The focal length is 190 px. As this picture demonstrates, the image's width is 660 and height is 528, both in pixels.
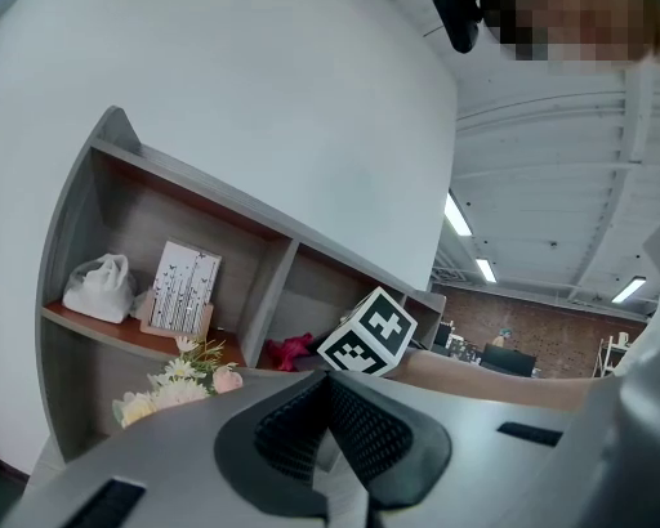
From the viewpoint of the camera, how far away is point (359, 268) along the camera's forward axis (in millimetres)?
369

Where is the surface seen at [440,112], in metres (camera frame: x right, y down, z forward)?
(0.572, -0.808, 0.800)

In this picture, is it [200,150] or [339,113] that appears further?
[339,113]

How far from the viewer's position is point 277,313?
1.355 feet

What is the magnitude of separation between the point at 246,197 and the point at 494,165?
8.078 ft

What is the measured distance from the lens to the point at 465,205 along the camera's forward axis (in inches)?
98.05

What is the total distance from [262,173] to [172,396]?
1.300ft

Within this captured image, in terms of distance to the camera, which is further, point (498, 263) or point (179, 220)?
point (498, 263)

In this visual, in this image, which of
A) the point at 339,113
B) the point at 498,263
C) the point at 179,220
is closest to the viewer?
the point at 179,220

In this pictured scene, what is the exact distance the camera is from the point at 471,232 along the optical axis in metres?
2.255

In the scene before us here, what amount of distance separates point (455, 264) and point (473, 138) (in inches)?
166.12

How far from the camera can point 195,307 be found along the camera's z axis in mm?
271

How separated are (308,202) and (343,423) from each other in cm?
42.3

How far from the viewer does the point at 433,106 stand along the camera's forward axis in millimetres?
758

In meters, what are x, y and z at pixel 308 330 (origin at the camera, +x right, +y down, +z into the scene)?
(-0.053, 0.164, 0.461)

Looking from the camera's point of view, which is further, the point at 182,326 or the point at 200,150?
the point at 200,150

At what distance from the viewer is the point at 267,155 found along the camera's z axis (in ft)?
1.224

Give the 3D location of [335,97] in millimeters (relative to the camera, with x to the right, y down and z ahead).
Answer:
(14, -466, 451)

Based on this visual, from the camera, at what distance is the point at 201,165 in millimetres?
303

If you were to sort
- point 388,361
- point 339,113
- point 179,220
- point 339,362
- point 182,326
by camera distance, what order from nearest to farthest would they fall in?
point 388,361, point 339,362, point 182,326, point 179,220, point 339,113

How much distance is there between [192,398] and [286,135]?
0.494 metres

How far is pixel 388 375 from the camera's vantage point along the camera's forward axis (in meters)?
0.210

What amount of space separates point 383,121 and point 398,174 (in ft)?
0.613
